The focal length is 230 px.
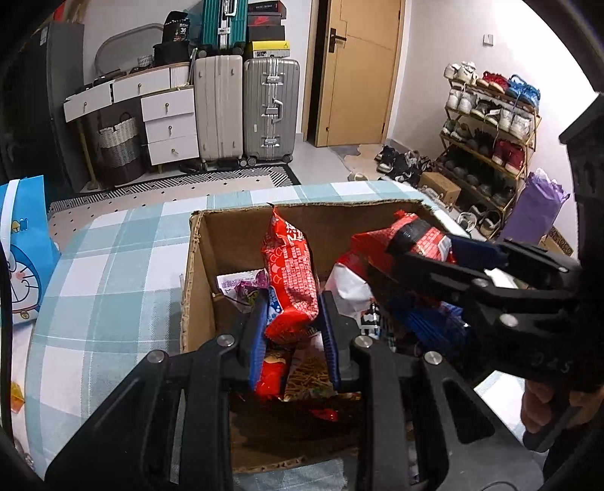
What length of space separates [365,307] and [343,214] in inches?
3.20

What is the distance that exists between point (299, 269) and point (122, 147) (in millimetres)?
1662

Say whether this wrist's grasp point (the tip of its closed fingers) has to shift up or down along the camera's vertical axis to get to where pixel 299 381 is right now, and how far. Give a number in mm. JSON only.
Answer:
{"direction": "down", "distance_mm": 37}

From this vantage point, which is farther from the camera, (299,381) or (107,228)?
(107,228)

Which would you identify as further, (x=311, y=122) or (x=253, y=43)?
(x=311, y=122)

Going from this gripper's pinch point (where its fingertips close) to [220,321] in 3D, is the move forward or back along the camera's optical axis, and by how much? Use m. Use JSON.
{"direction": "forward", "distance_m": 0.059}

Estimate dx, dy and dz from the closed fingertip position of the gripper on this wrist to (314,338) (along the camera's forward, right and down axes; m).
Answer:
(-0.021, 0.010, 0.018)

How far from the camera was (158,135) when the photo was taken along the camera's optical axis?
3.956ft

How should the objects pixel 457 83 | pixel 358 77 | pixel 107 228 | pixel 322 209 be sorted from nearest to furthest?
1. pixel 322 209
2. pixel 107 228
3. pixel 457 83
4. pixel 358 77

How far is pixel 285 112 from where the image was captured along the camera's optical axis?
52.71 inches

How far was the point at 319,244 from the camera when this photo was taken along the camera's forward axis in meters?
0.20

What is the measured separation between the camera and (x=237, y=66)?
1.07 metres

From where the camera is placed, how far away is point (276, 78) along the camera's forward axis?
3.856 feet

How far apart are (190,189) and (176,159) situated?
0.31 metres

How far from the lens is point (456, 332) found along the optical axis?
3.57 inches

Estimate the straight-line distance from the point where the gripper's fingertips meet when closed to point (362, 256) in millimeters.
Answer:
46

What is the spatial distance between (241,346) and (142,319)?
18.6 centimetres

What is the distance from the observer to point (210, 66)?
40.31 inches

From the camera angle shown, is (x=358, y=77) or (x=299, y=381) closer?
(x=299, y=381)

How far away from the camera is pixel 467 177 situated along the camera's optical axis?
3.857ft

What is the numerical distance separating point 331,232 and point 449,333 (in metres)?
0.12

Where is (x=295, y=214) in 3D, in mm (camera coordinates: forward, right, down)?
(172, 0, -16)

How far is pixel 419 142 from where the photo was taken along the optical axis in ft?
6.08

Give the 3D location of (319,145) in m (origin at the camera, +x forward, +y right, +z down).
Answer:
(1.914, 0.209, -0.787)

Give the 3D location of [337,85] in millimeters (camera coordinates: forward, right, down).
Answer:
(1603, 350, -1241)

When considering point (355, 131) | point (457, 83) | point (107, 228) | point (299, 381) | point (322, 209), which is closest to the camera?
point (299, 381)

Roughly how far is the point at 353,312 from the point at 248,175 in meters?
1.40
